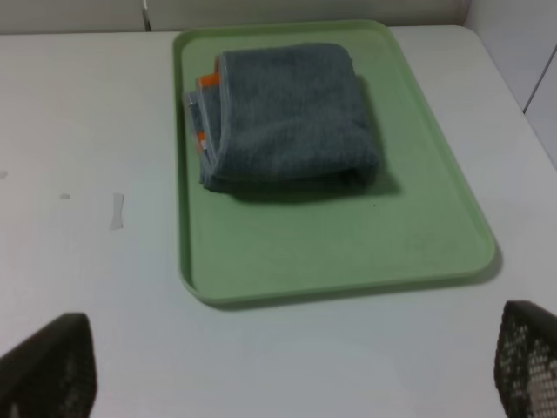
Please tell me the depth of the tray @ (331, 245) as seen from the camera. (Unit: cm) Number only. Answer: 45.0
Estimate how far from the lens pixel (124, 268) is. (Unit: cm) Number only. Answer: 42.9
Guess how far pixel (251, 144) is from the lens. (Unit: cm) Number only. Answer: 45.8
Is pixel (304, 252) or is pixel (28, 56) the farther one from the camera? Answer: pixel (28, 56)
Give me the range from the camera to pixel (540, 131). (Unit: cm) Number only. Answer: 54.0
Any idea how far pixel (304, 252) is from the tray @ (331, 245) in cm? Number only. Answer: 2.4
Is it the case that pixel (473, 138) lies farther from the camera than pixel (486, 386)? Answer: yes
